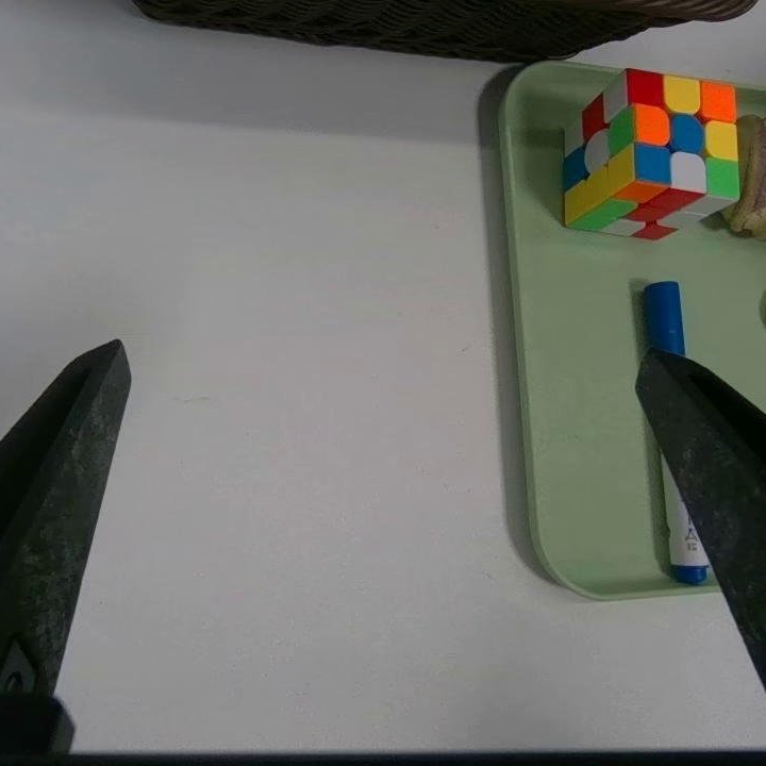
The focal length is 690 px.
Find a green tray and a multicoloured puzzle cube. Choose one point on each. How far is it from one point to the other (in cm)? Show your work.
Green tray: at (581, 272), depth ≈ 34.5 cm
Multicoloured puzzle cube: at (652, 163), depth ≈ 29.6 cm
Difference across the image ≈ 4.2 cm
Depth difference = 34.5 - 29.6 = 4.9 cm
Total distance = √(difference across the image² + depth difference²) = √(4.2² + 4.9²) = 6.5 cm
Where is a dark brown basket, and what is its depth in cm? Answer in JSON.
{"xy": [496, 30], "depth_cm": 31.9}
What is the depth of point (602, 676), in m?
0.312
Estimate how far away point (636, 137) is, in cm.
29.7
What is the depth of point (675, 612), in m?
0.325
